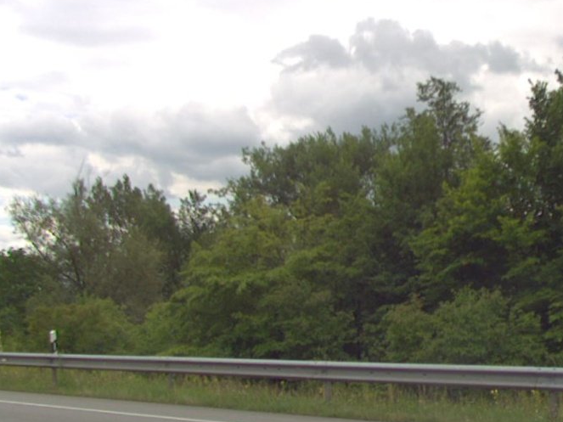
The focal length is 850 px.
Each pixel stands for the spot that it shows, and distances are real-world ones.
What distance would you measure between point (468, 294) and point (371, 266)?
16.1ft

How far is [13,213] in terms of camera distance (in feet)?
174

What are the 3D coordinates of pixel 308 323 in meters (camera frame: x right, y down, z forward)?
(0.62, 2.47, 19.23)

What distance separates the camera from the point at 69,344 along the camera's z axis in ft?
86.8

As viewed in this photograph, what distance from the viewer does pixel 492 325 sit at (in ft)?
52.1

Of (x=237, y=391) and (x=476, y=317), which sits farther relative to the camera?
(x=237, y=391)

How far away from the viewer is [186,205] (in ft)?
265

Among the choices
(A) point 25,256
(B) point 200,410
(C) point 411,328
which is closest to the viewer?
(B) point 200,410

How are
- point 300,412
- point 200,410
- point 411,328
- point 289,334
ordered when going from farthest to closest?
point 289,334, point 411,328, point 200,410, point 300,412

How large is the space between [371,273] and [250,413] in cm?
832

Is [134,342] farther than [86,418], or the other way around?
[134,342]

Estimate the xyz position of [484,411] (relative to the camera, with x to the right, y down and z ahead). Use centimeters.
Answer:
(311, 296, 1253)

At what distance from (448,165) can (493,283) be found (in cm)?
340

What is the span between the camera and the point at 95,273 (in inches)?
2058

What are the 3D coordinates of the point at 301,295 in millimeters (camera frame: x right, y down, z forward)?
(470, 1846, 18923)

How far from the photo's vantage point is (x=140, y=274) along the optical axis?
52203mm

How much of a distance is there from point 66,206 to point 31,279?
265 inches

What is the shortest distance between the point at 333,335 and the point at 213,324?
4.04 m

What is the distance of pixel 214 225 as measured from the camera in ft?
265

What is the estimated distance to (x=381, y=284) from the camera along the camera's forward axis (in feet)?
69.5

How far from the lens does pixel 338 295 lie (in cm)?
2363

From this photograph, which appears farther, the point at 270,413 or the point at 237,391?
the point at 237,391

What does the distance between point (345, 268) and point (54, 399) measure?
7.38 meters
